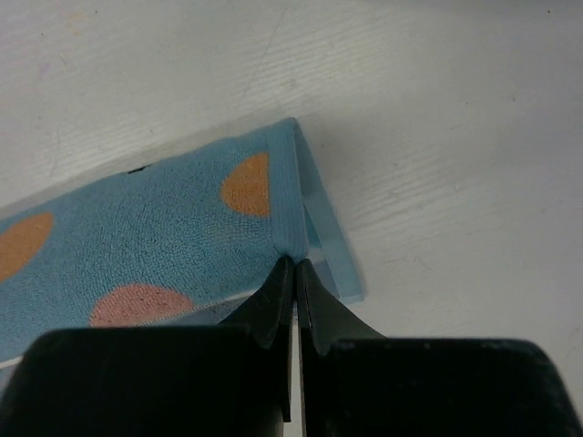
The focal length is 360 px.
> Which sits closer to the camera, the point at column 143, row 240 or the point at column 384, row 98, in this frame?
The point at column 143, row 240.
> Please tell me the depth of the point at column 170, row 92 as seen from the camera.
20.9 cm.
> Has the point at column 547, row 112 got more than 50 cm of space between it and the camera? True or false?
False.
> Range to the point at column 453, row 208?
22.0 cm.
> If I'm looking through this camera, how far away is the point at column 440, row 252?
22.8 cm.
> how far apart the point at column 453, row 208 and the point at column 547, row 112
7.4 cm.
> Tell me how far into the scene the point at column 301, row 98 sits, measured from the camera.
20.6 cm.
